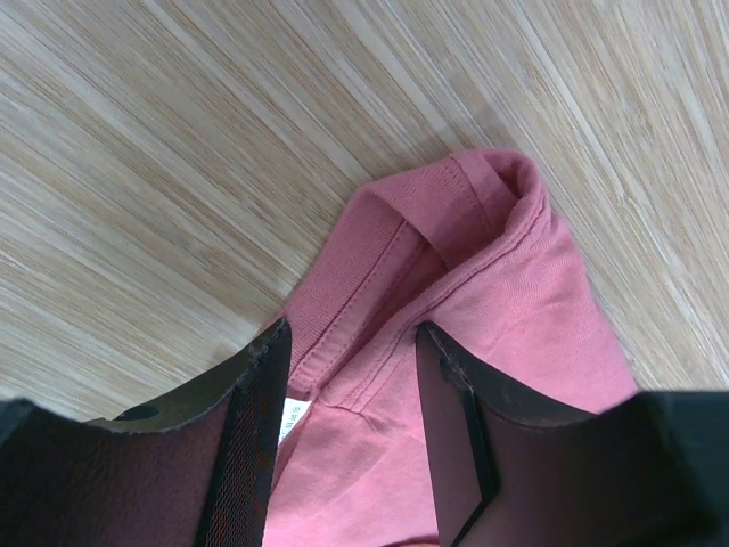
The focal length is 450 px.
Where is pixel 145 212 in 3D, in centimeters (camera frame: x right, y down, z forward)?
(-6.2, -1.8, 12.5)

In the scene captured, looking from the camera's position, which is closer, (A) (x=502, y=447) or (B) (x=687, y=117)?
(A) (x=502, y=447)

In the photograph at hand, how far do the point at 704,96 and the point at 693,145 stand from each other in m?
0.016

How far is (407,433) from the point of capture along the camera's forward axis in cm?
17.5

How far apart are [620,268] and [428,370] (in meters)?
0.101

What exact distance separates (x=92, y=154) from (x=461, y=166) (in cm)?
10.2

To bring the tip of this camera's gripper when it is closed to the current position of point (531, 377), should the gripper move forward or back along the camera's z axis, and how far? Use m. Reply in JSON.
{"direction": "forward", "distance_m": 0.027}

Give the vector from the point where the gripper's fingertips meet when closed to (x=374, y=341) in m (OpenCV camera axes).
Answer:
(0.006, 0.004, 0.004)

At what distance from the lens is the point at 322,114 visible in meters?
0.123

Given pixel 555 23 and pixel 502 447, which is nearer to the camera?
pixel 502 447

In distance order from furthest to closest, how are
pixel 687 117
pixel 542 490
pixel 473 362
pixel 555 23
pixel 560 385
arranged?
pixel 560 385 → pixel 687 117 → pixel 555 23 → pixel 473 362 → pixel 542 490

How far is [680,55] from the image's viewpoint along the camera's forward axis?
0.456ft

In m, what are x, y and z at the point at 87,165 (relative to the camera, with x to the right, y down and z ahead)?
(-0.073, -0.029, 0.116)

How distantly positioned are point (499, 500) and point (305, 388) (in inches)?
4.01

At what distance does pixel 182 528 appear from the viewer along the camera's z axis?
6.4cm

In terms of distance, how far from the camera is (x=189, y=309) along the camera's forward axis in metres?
0.141

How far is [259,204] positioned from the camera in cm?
13.1

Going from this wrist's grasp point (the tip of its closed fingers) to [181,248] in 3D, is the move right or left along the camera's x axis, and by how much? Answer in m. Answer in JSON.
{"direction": "left", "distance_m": 0.051}

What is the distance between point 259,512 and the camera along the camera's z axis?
0.103 metres

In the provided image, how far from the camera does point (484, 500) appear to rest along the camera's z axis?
72mm

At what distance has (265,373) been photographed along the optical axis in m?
0.111

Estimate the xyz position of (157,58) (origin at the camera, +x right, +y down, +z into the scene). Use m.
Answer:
(-0.051, -0.053, 0.109)

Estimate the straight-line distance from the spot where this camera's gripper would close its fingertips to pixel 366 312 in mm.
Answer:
7

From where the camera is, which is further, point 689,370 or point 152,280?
point 689,370

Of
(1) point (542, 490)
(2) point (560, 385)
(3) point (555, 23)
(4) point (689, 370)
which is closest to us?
(1) point (542, 490)

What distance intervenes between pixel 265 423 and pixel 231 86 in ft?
0.284
